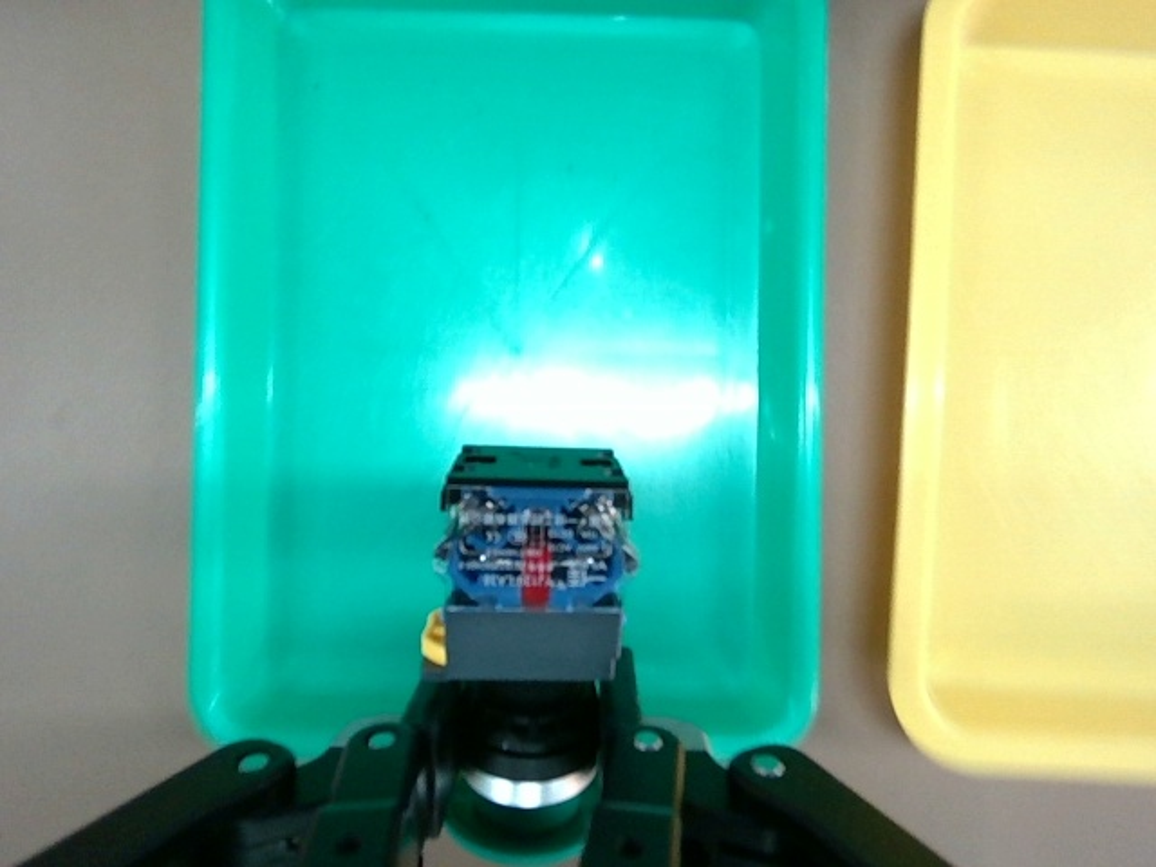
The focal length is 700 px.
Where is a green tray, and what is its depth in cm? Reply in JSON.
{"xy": [362, 271], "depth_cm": 30.0}
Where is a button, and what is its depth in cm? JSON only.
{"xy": [535, 551], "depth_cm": 12.3}
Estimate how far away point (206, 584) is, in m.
0.275
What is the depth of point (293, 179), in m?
0.299
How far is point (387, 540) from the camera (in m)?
0.299
